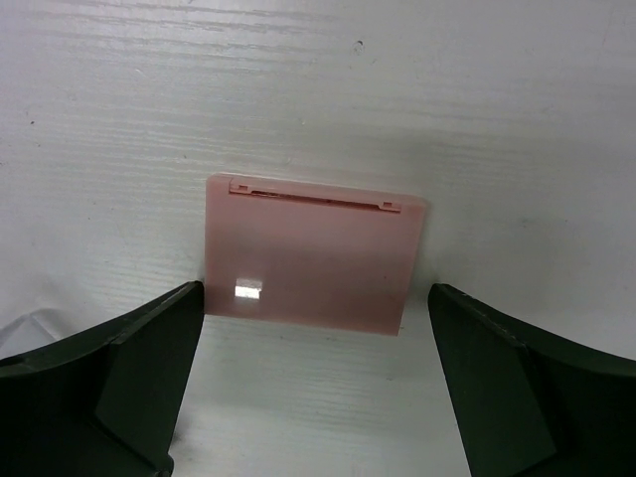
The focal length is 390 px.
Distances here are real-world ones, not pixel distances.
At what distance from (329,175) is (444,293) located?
5.6cm

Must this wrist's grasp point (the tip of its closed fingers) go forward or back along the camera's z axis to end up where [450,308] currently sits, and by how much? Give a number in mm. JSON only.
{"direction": "back", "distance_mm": 24}

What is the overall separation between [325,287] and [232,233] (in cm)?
4.0

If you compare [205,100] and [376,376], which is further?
[376,376]

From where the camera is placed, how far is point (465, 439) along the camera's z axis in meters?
0.114

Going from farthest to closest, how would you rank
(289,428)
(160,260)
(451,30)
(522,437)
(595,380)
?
(289,428) > (160,260) > (451,30) > (522,437) > (595,380)

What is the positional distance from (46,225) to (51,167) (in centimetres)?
2.3

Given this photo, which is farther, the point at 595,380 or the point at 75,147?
the point at 75,147

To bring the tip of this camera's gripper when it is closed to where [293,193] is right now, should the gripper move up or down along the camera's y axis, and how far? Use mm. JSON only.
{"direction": "up", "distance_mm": 36}

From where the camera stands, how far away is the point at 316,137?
0.133 m

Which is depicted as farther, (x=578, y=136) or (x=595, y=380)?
(x=578, y=136)

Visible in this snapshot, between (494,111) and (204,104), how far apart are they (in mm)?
96

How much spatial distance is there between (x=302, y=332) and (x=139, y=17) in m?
0.125

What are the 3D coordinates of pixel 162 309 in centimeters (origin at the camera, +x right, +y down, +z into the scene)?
(-4.5, 2.1, 11.5)

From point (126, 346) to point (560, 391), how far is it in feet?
0.298

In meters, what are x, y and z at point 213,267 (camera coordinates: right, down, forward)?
(-0.037, 0.011, 0.145)

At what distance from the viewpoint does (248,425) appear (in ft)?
0.577

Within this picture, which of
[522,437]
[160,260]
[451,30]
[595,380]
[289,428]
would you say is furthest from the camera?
[289,428]

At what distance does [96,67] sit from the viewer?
127 mm

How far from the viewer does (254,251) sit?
0.465 ft

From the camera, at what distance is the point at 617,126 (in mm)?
129

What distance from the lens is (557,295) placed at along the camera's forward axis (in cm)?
15.0

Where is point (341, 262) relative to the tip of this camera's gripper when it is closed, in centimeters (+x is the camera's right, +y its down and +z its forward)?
(1.0, -1.1, -0.7)

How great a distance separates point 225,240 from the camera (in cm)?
14.1

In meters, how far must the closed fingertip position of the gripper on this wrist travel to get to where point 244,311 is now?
0.028

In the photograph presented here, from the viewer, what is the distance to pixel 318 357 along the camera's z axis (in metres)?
0.162

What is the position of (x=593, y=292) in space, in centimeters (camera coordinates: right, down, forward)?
(10.8, 2.1, 14.9)
